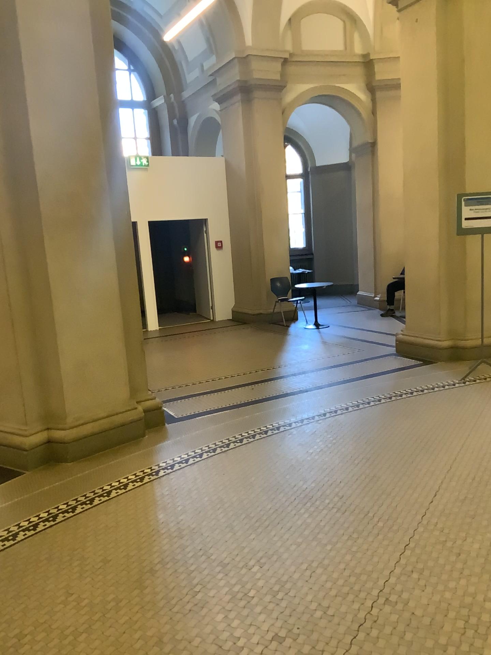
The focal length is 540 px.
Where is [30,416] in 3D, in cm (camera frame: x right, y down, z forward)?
(-160, 67, 405)

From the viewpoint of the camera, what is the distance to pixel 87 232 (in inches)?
161

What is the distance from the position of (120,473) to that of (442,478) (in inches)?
82.3

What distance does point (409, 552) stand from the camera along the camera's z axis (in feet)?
8.52

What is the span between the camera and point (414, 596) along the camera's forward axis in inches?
90.5

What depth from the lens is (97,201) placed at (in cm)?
412

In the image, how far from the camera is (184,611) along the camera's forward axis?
2293mm

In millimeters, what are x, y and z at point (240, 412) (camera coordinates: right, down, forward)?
(-43, 742, 4791)

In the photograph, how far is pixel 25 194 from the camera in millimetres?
3911

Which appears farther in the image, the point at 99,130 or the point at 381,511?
the point at 99,130

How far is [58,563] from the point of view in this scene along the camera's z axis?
8.90ft

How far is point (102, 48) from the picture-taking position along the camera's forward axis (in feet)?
13.2

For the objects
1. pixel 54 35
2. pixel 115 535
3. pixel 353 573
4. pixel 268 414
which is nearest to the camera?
pixel 353 573

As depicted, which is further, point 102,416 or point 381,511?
point 102,416

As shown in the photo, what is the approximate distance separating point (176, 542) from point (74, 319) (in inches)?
76.1

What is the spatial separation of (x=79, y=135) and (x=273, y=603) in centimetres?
335

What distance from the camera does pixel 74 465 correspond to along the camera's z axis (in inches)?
155

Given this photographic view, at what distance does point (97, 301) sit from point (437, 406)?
291cm

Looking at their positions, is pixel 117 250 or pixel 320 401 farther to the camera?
pixel 320 401

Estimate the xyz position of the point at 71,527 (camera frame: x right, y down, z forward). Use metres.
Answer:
(-0.97, 1.12, 3.06)

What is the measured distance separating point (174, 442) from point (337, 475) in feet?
4.48

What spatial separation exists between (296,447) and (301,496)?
0.75 m

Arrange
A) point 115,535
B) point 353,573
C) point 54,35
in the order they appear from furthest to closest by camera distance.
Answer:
point 54,35
point 115,535
point 353,573
